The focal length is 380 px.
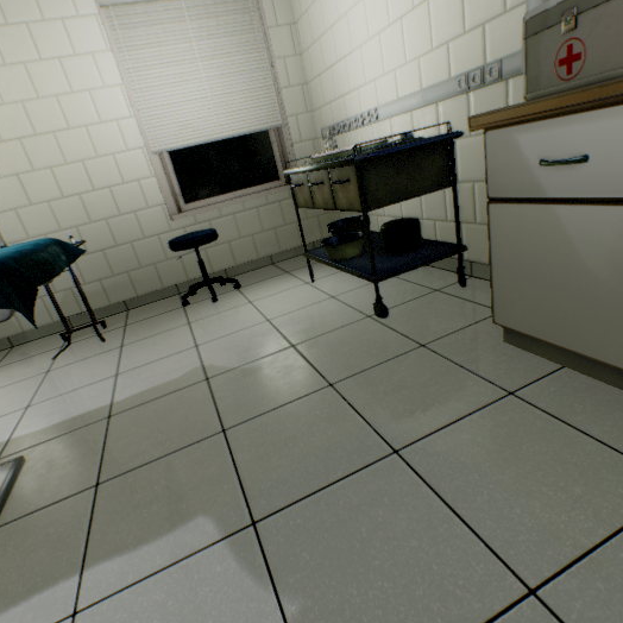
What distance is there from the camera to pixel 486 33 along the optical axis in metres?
1.89

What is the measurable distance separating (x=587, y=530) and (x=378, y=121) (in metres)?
2.74

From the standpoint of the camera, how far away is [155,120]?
3261mm

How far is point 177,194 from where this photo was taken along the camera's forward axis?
143 inches

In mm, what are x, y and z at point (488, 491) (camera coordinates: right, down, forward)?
(486, 497, 1070)

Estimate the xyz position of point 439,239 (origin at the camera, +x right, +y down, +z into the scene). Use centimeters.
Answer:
(90, -51, 272)

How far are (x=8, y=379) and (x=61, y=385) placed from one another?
2.09 ft

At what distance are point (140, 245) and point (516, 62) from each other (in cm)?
313

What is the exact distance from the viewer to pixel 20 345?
3328mm

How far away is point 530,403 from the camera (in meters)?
1.35

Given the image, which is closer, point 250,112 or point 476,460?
point 476,460

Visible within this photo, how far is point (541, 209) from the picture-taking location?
131cm

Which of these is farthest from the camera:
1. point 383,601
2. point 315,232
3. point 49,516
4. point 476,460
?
point 315,232

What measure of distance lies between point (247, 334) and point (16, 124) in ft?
8.45

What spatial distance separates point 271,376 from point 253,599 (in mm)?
1042

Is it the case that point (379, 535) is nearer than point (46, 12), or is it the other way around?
point (379, 535)

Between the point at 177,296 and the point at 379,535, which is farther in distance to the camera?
the point at 177,296

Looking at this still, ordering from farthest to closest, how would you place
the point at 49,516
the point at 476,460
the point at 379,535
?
the point at 49,516, the point at 476,460, the point at 379,535

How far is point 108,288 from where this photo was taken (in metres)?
3.51

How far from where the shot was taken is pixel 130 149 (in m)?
3.28

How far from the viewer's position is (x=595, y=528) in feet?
3.04

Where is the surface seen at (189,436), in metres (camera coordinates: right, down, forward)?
(-0.51, 0.52, 1.58)

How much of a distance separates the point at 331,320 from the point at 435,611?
1.65 m
